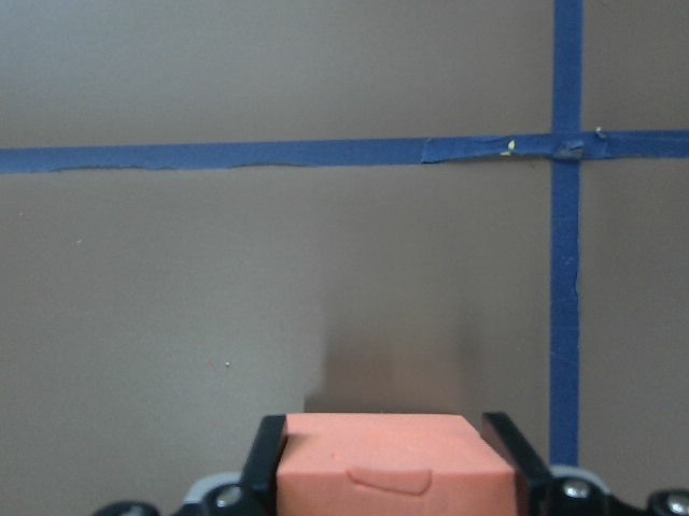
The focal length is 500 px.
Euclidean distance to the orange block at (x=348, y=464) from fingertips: 4.0 cm
